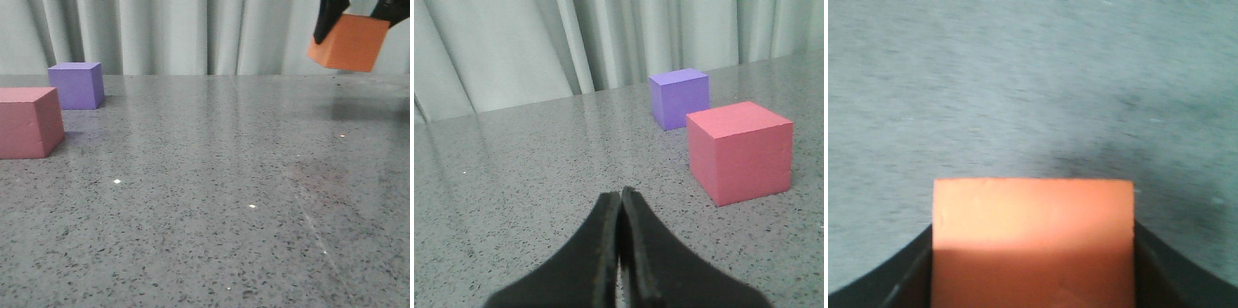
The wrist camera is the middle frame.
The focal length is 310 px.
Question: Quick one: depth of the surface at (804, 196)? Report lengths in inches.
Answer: Its depth is about 9.4 in.

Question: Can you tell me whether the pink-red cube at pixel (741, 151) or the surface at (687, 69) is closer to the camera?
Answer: The pink-red cube at pixel (741, 151) is closer to the camera.

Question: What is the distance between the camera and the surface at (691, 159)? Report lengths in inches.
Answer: Close to 11.2 in.

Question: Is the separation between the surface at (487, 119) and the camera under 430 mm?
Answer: no

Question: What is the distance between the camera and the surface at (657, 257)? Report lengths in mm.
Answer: The surface at (657, 257) sits about 71 mm away.

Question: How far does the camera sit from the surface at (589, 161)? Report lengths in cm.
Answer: Roughly 35.2 cm.

